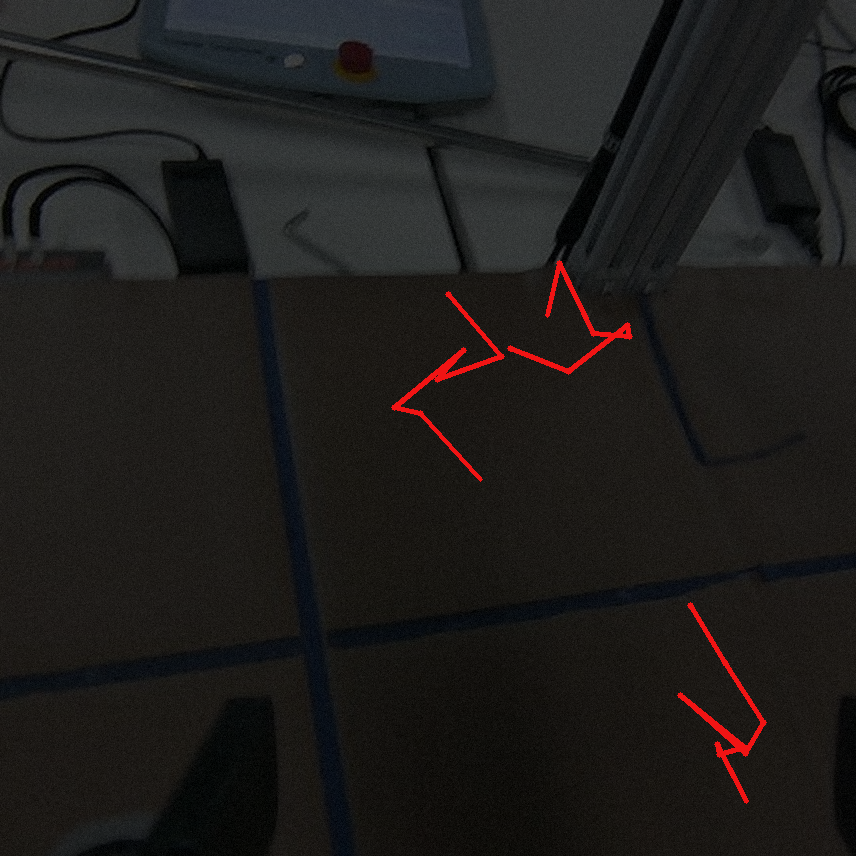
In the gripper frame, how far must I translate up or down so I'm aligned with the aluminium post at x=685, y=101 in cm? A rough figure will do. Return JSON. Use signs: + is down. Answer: {"down_cm": -17}
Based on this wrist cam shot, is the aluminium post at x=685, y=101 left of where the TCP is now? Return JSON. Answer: {"value": false}
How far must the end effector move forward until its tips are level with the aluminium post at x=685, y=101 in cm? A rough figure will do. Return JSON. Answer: {"value_cm": 34}
